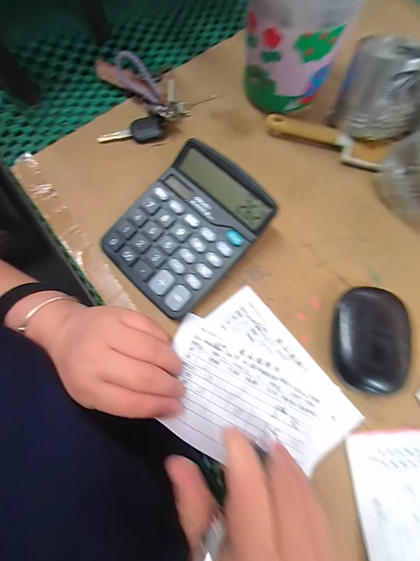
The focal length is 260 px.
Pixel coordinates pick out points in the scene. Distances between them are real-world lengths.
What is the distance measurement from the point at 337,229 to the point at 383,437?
19.3 cm

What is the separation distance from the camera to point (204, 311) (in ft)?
0.82

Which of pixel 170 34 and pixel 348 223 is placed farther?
pixel 170 34

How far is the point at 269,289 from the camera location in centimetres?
25.6

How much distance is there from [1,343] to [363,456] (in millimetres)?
309

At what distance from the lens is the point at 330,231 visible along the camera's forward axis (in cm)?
27.1

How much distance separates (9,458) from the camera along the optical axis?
19.2cm

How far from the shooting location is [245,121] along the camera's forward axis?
317 mm

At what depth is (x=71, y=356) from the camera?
7.53 inches

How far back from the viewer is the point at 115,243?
0.26 meters

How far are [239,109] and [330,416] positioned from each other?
348 mm

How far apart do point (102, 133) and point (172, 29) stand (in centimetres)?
19.4

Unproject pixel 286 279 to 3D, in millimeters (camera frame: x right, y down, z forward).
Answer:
(76, -1, 257)

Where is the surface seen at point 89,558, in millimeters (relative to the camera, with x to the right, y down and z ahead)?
(-84, 193, 180)

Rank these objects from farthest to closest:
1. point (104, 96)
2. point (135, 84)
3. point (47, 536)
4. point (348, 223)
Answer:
1. point (104, 96)
2. point (135, 84)
3. point (348, 223)
4. point (47, 536)

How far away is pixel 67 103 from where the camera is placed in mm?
331

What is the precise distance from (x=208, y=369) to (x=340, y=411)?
0.388 feet

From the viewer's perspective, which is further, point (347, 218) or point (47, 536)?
point (347, 218)

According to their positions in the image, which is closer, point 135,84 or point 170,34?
point 135,84

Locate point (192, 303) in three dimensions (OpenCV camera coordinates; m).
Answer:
(-0.016, 0.021, 0.238)

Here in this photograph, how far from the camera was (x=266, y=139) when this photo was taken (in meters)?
0.31

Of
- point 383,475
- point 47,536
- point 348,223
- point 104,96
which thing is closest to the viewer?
point 47,536

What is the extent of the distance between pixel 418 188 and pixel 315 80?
15.5 cm
